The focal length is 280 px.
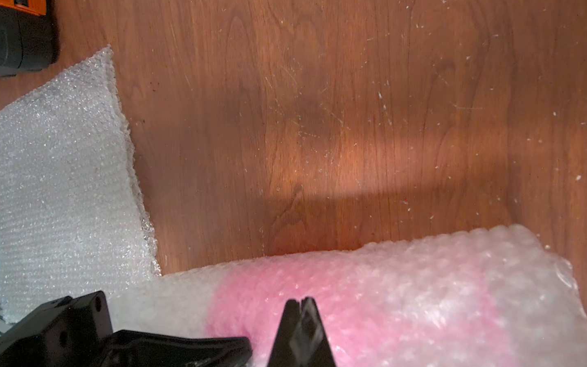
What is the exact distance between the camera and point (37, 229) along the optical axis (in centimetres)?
39.0

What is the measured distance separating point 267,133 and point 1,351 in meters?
0.174

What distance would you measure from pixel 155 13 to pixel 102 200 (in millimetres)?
201

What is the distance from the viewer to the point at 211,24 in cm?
23.0

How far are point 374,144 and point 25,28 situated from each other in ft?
1.272

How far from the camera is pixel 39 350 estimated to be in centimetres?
12.6

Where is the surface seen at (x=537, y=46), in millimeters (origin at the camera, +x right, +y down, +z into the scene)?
(138, -72, 145)

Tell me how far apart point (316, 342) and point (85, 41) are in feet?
1.223

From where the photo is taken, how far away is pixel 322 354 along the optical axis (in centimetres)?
7.7

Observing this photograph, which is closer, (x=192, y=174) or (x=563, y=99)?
(x=563, y=99)

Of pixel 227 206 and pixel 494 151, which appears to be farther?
pixel 227 206

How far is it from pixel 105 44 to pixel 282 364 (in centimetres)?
34.0

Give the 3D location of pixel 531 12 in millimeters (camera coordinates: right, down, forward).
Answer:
(134, -90, 143)

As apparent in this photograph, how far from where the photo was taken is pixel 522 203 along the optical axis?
0.162m

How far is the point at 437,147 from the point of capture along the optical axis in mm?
175

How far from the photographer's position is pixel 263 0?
20.7cm

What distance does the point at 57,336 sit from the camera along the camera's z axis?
13.5cm

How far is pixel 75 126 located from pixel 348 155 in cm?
32.0

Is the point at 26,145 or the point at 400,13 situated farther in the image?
the point at 26,145

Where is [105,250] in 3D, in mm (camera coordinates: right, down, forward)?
(-219, 71, 336)

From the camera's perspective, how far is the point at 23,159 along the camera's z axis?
0.380 metres

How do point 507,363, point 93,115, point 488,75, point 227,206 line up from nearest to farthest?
point 507,363, point 488,75, point 227,206, point 93,115

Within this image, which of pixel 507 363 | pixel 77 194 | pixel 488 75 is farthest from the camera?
pixel 77 194
